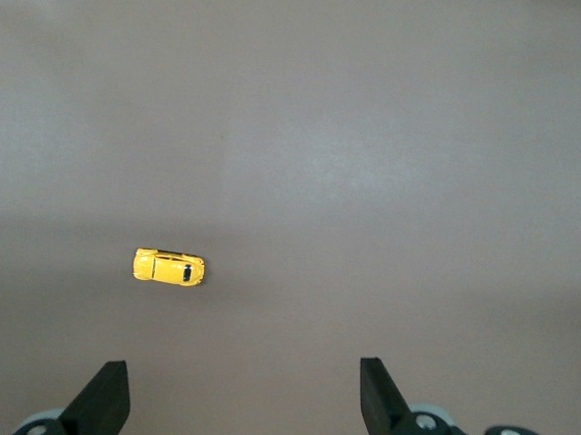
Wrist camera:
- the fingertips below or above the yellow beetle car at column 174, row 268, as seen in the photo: Below.
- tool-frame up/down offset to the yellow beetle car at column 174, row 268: 5.4cm down.
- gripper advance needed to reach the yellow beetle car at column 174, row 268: 40.1cm.
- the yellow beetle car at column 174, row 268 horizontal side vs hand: Left.
